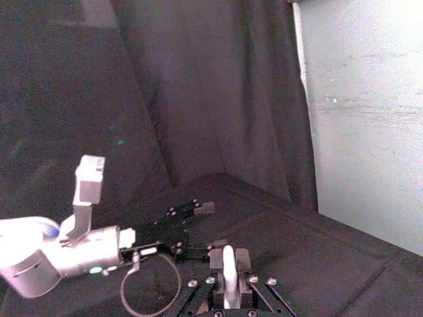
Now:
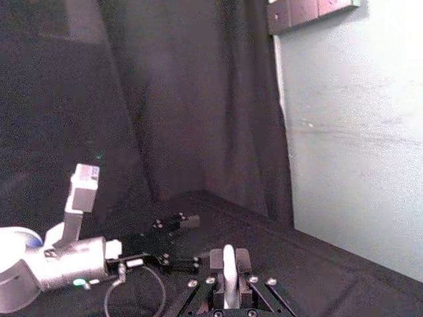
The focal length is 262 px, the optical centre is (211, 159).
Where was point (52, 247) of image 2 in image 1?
[67, 237]
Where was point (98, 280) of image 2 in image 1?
[115, 267]
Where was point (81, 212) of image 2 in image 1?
[89, 203]
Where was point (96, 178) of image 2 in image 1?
[101, 169]
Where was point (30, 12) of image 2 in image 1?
out of view
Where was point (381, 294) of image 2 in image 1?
[410, 285]
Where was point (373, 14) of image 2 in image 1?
out of view
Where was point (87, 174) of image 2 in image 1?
[91, 166]
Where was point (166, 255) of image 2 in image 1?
[179, 244]
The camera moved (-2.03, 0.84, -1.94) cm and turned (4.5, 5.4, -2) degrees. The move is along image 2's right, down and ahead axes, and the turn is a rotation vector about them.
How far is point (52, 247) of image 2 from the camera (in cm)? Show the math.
Same point in image 1: (67, 237)
Lens distortion: small
With the camera's turn undone = (67, 237) rotated by (-4.5, -5.4, 2) degrees = (25, 260)
Parallax in x = 25 − 52 = -27 px
Pixels from centre = 25 − 211 = -186 px
Depth = (focal length × move right − pixels from centre × move ahead) ÷ parallax = (262 × (-2.03) − (-186) × (-1.94)) ÷ (-27) = (-531.86 − 360.84) ÷ (-27) = -892.7 ÷ (-27) = 33.1 cm
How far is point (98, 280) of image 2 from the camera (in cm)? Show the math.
Same point in image 1: (115, 267)
Lens distortion: small
With the camera's turn undone = (115, 267) rotated by (-4.5, -5.4, 2) degrees = (77, 293)
Parallax in x = 77 − 98 = -21 px
Pixels from centre = 77 − 211 = -134 px
Depth = (focal length × move right − pixels from centre × move ahead) ÷ parallax = (262 × (-2.03) − (-134) × (-1.94)) ÷ (-21) = (-531.86 − 259.96) ÷ (-21) = -791.82 ÷ (-21) = 37.7 cm
